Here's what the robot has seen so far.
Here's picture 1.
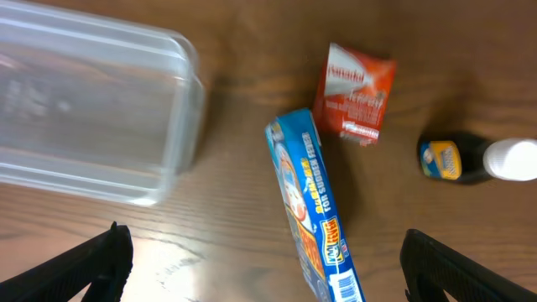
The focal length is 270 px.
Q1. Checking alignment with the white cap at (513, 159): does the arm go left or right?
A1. right

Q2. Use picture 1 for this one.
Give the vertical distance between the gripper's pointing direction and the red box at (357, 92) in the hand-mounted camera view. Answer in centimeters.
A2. 1.1 cm up

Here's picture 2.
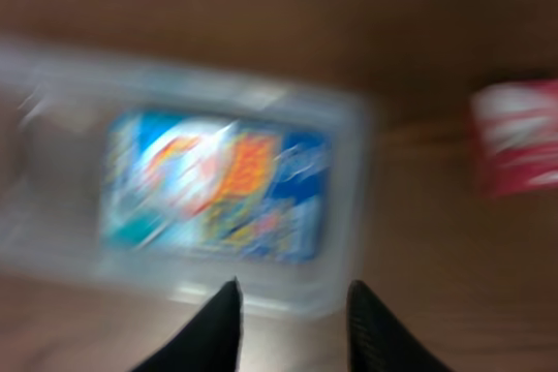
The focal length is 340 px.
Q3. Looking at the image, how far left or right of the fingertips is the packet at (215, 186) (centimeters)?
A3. 6.6 cm left

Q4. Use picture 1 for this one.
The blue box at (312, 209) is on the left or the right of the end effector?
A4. right

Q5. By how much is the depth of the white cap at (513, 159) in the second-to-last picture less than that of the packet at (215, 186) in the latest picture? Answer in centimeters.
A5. 8.2 cm

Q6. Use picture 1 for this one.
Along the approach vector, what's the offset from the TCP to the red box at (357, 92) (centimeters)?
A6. 19.5 cm

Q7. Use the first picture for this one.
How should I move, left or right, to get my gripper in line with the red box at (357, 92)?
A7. right

